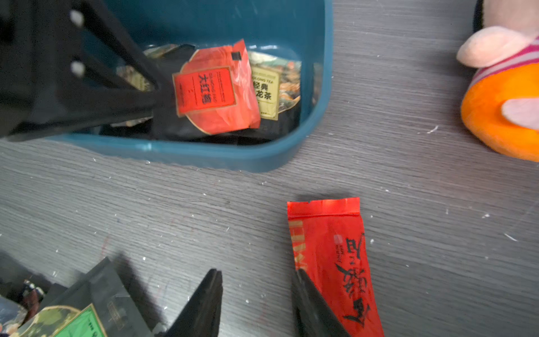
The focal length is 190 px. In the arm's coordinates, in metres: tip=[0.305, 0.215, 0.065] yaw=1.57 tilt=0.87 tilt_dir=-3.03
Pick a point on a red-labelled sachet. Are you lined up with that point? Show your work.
Red-labelled sachet: at (216, 90)
Where the gripper would land if it went straight down: (271, 270)
Offset right in the picture ≈ -0.036 m
Offset up in the picture ≈ 0.117 m
Picture right, in the arm's axes = (cos(yaw), sin(yaw)) = (cos(1.57), sin(1.57)) = (0.001, 1.000)
Picture up, in the arm's axes = (-sin(yaw), cos(yaw)) = (-1.000, 0.001)
Move = offset right * picture right + offset up * picture up = -0.036 * (0.001, 1.000) + 0.117 * (-1.000, 0.001) = (-0.117, -0.036) m
Target = tip + move = (0.305, 0.215) + (-0.117, -0.036) = (0.188, 0.179) m
Distance to move = sqrt((-0.117)^2 + (-0.036)^2) = 0.122 m
Lined up (within 0.02 m)? 0.122 >= 0.02, so no
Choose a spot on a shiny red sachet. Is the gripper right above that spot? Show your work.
Shiny red sachet: at (332, 262)
Where the gripper would land if it went straight down: (271, 270)
Offset right in the picture ≈ 0.043 m
Offset up in the picture ≈ 0.006 m
Picture right, in the arm's axes = (cos(yaw), sin(yaw)) = (cos(1.57), sin(1.57)) = (0.001, 1.000)
Picture up, in the arm's axes = (-sin(yaw), cos(yaw)) = (-1.000, 0.001)
Move = offset right * picture right + offset up * picture up = 0.043 * (0.001, 1.000) + 0.006 * (-1.000, 0.001) = (-0.006, 0.043) m
Target = tip + move = (0.305, 0.215) + (-0.006, 0.043) = (0.299, 0.258) m
Distance to move = sqrt((-0.006)^2 + 0.043^2) = 0.043 m
Lined up (within 0.02 m)? 0.043 >= 0.02, so no
